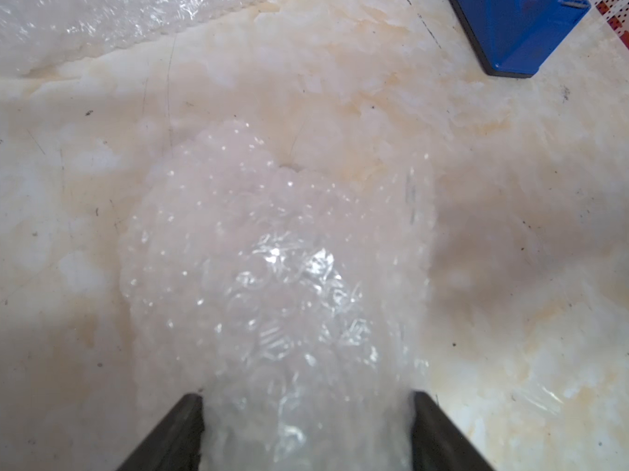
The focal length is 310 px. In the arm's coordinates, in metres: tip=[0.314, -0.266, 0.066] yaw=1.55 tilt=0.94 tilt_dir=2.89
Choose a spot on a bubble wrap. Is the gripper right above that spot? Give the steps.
Bubble wrap: pixel (17, 15)
Spot straight below the gripper: (265, 402)
Offset right in the picture ≈ -0.121 m
Offset up in the picture ≈ 0.138 m
Picture right, in the arm's axes = (cos(yaw), sin(yaw)) = (cos(1.55), sin(1.55)) = (0.021, 1.000)
Picture up, in the arm's axes = (-sin(yaw), cos(yaw)) = (-1.000, 0.021)
Move = offset right * picture right + offset up * picture up = -0.121 * (0.021, 1.000) + 0.138 * (-1.000, 0.021) = (-0.141, -0.118) m
New position = tip + move = (0.314, -0.266) + (-0.141, -0.118) = (0.173, -0.384) m
Distance to move = sqrt((-0.141)^2 + (-0.118)^2) = 0.184 m
Lined up (within 0.02 m)? 0.184 >= 0.02, so no
